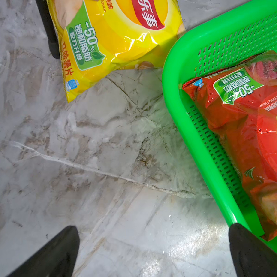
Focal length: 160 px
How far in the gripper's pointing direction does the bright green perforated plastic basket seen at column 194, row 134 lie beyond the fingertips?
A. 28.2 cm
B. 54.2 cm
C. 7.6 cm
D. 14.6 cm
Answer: C
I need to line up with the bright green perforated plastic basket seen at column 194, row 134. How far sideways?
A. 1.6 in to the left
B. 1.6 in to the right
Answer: B
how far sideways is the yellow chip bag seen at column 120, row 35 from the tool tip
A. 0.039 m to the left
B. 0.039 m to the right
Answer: A
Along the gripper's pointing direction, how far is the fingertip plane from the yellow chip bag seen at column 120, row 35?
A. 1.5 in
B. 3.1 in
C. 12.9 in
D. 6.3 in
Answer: D
